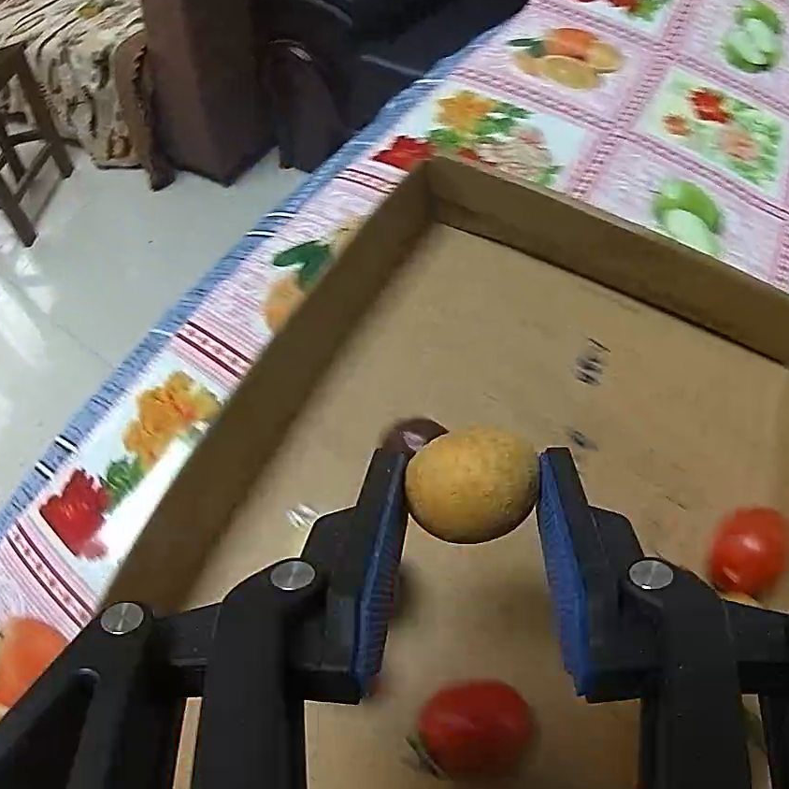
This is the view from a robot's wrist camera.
Q: Quick check: is the round tan fruit seen at (472, 483) less than 0.066 m wide? Return a boolean.
A: True
Q: In image coordinates, is the round tan fruit seen at (472, 483) located right or left of the pink fruit-print cloth seen at (769, 96)?
A: left
Q: When the round tan fruit seen at (472, 483) is moved to the pink fruit-print cloth seen at (769, 96), is the motion up or down in the image?
A: up
